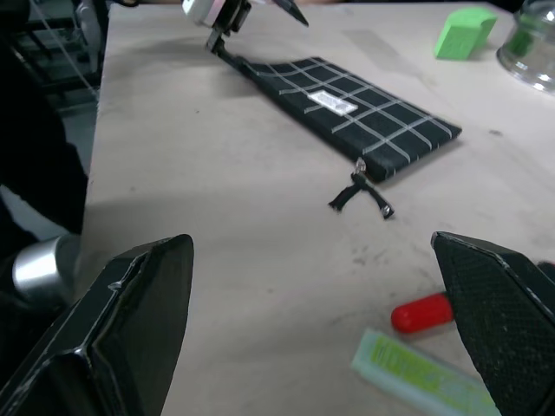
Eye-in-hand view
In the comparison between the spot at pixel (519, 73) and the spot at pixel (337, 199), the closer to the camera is the spot at pixel (337, 199).
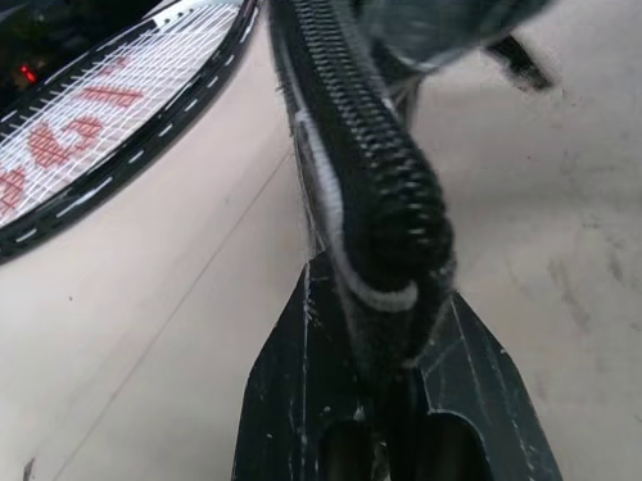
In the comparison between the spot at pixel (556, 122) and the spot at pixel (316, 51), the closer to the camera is the spot at pixel (316, 51).
